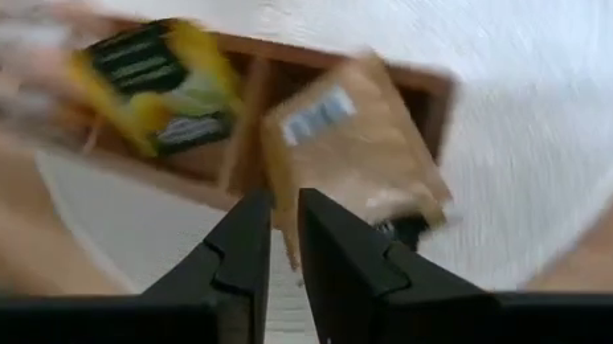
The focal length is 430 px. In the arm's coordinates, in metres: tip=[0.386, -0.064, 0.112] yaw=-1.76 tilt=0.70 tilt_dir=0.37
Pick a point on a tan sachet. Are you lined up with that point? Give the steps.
Tan sachet: at (354, 143)
Going straight down, the gripper lands at: (365, 214)
Offset right in the image ≈ 0.008 m, after correcting for the viewing angle (in raw pixels, the point is left of the landing spot)
Offset up in the image ≈ 0.024 m
Image right, in the arm's axes = (cos(yaw), sin(yaw)) = (cos(-1.76), sin(-1.76)) = (-0.188, -0.982)
Image up, in the arm's axes = (-sin(yaw), cos(yaw)) = (0.982, -0.188)
Move = offset right × image right + offset up × image up = 0.008 × (-0.188, -0.982) + 0.024 × (0.982, -0.188) = (0.022, -0.012) m
Target = tip + move = (0.386, -0.064) + (0.022, -0.012) = (0.408, -0.076) m
Distance to move = √(0.022² + (-0.012)²) = 0.025 m
Lined up (within 0.02 m)? 0.025 ≥ 0.02, so no
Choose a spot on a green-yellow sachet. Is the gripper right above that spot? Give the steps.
Green-yellow sachet: at (155, 84)
Going straight down, the gripper lands at: (365, 214)
Offset right in the image ≈ -0.081 m
Offset up in the image ≈ 0.059 m
Image right, in the arm's axes = (cos(yaw), sin(yaw)) = (cos(-1.76), sin(-1.76)) = (-0.188, -0.982)
Image up, in the arm's axes = (-sin(yaw), cos(yaw)) = (0.982, -0.188)
Move = offset right × image right + offset up × image up = -0.081 × (-0.188, -0.982) + 0.059 × (0.982, -0.188) = (0.073, 0.068) m
Target = tip + move = (0.386, -0.064) + (0.073, 0.068) = (0.459, 0.004) m
Distance to move = √(0.073² + 0.068²) = 0.100 m
Lined up (within 0.02 m)? 0.100 ≥ 0.02, so no
